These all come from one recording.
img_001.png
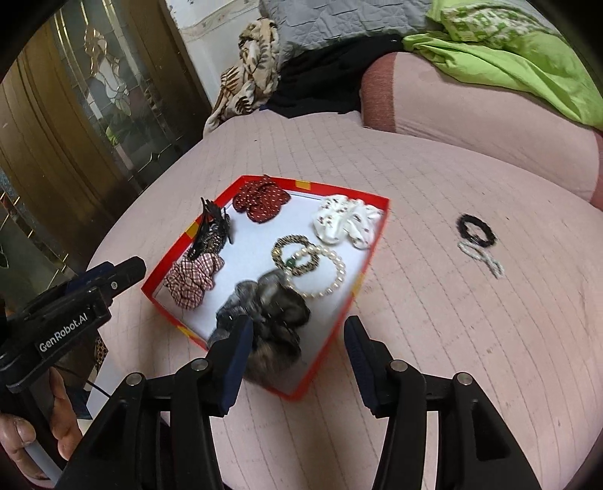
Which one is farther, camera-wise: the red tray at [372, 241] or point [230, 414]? red tray at [372, 241]
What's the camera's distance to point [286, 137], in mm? 513
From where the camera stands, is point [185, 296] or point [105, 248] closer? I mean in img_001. point [185, 296]
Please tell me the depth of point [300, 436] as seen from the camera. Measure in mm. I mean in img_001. 166
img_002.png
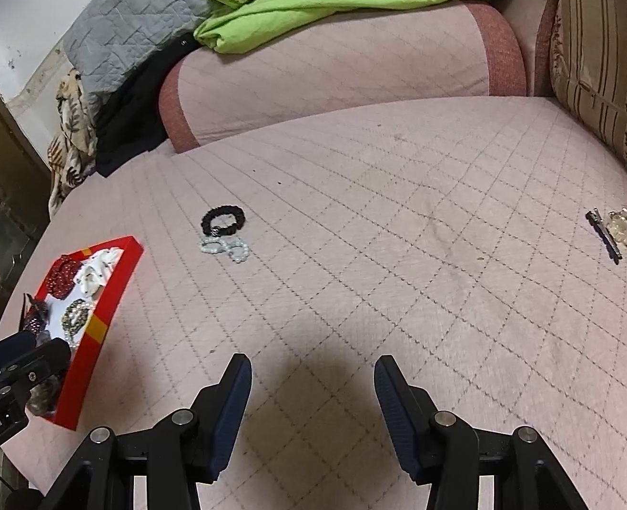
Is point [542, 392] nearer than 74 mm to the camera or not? nope
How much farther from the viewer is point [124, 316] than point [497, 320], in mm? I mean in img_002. 112
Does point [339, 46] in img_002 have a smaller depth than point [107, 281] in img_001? nope
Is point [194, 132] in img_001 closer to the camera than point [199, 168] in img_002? nope
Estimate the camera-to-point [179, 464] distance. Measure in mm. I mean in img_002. 54
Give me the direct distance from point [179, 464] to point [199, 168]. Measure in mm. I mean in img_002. 499
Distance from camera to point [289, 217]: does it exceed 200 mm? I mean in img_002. yep
